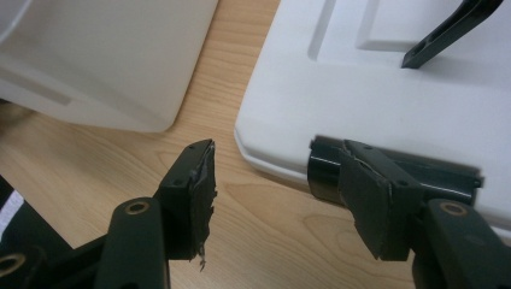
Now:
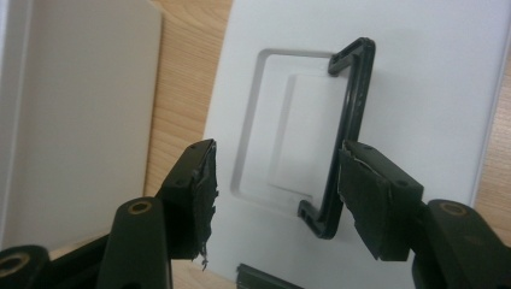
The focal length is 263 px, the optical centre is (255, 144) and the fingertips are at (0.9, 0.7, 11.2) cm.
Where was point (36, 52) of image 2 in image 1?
out of view
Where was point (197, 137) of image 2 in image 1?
[258, 41]
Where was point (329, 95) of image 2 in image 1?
out of view
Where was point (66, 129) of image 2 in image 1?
out of view
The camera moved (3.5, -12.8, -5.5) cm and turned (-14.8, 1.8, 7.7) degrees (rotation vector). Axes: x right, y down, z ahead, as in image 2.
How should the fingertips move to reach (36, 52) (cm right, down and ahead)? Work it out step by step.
Match in image 1: out of view, so can't triangulate
Estimated depth ≈ 14.9 cm
Right of the camera = (x - centre x) × depth / focal length = (36 - 255) × 14.9 / 263 = -12.4 cm
Down from the camera = (y - centre y) × depth / focal length = (52 - 144) × 14.9 / 263 = -5.2 cm
Offset = (right, down, depth) - fingertips = (-12.4, -5.2, 14.9) - (0.9, 0.7, 11.2) = (-13.3, -5.9, 3.7) cm
Between the fingers? no
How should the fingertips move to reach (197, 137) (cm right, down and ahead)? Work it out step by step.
Match in image 1: (258, 41)
Lens distortion: small
Corrected for the turn = (258, 41) rotated by (14.8, -1.8, -7.7) degrees = (229, -47)
Shift in y = -47 - 137 = -184 px
Pixels from centre = -47 - 144 = -191 px
Depth = (focal length × move down - pixels from centre × move ahead) / shift = (263 × (-12.8) - (-191) × (-5.5)) / (-184) = (-3366.4 - 1050.5) / (-184) = -4416.9 / (-184) = 24.0 cm
Right of the camera = (x - centre x) × depth / focal length = (197 - 255) × 24.0 / 263 = -5.3 cm
Down from the camera = (y - centre y) × depth / focal length = (137 - 144) × 24.0 / 263 = -0.6 cm
Offset = (right, down, depth) - fingertips = (-5.3, -0.6, 24.0) - (0.9, 0.7, 11.2) = (-6.2, -1.3, 12.8) cm
Between the fingers? no
